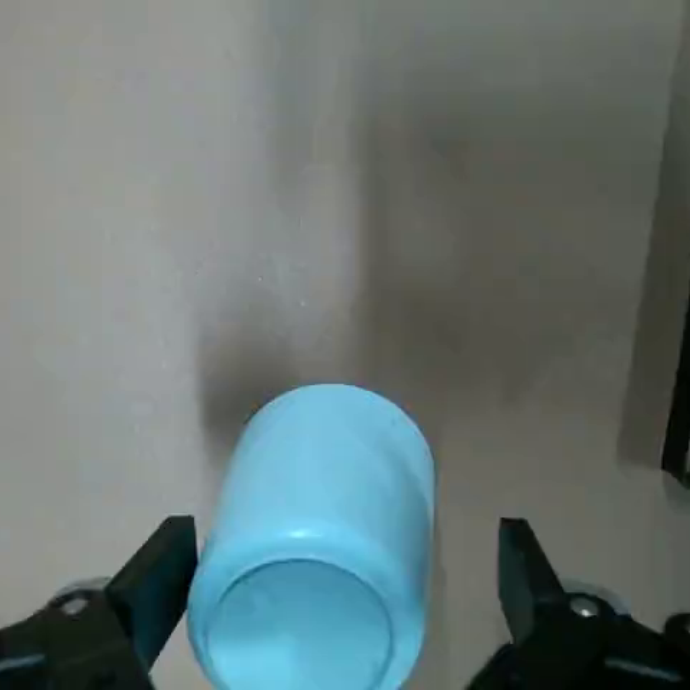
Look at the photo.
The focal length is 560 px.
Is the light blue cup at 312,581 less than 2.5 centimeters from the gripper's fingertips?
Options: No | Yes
No
